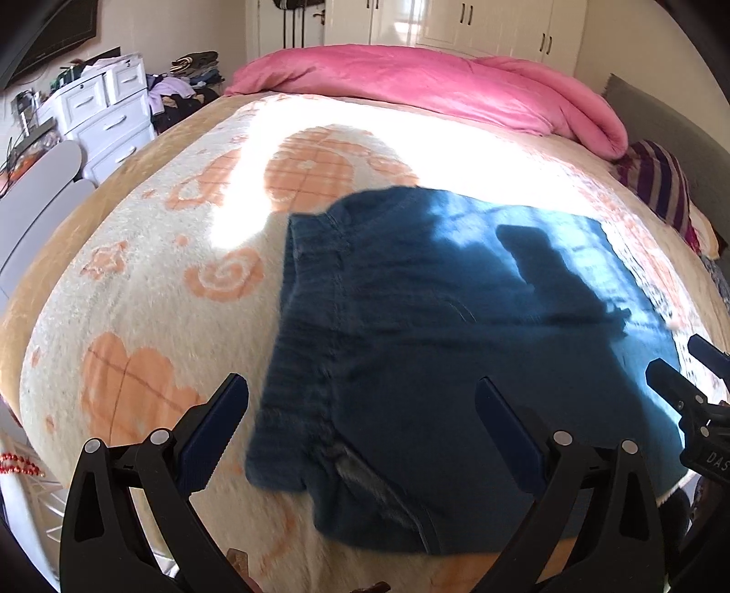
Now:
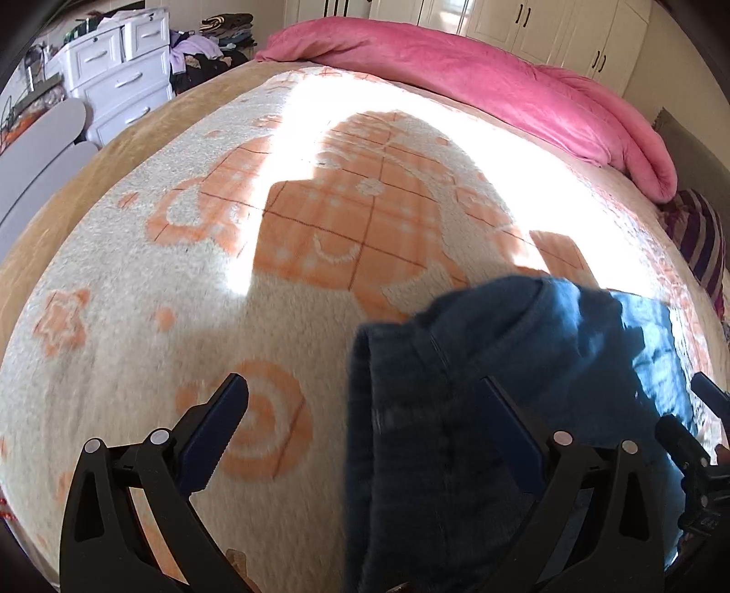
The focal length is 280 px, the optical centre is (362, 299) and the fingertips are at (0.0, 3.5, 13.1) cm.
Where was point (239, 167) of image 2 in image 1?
[223, 166]
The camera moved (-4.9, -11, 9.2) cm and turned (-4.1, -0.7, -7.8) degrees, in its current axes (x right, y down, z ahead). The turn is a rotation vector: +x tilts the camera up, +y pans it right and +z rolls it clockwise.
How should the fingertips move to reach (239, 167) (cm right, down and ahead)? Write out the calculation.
In image 1: (223, 166)
Lens distortion: too large to triangulate
Estimated depth ≈ 21.8 cm
Right of the camera ≈ -11.3 cm
Down from the camera ≈ -12.2 cm
Offset = (right, down, depth) − fingertips = (-11.3, -12.2, 21.8) − (0.0, 3.5, 13.1) = (-11.3, -15.7, 8.7) cm
If I closed now, would that point be between the fingertips? no
